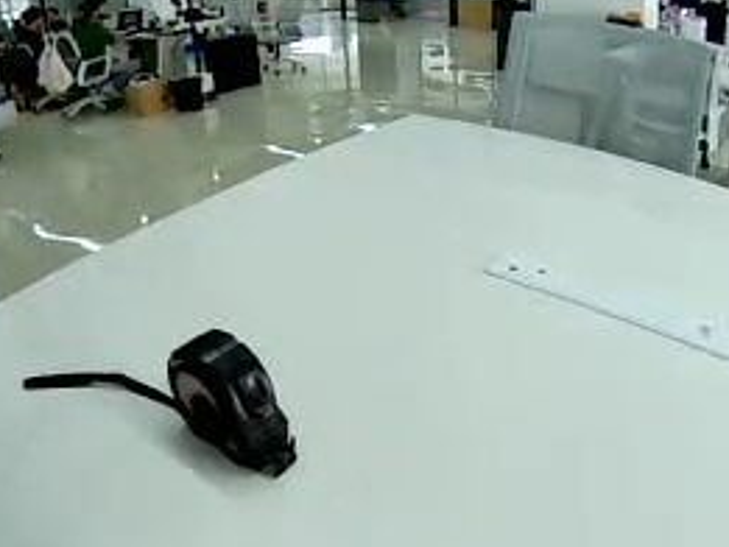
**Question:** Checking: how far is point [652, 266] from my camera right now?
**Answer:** 69.2cm

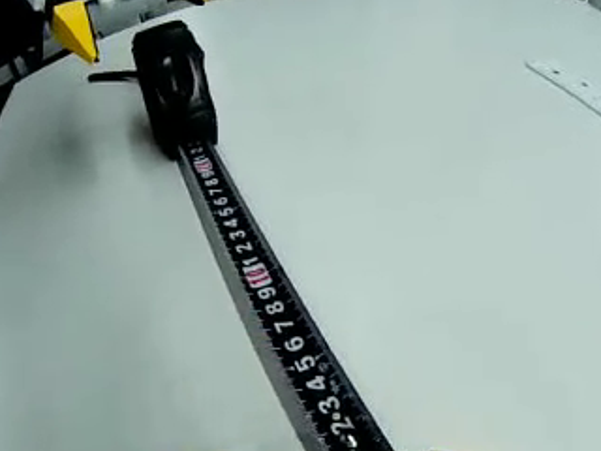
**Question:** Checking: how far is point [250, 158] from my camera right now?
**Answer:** 26.6cm

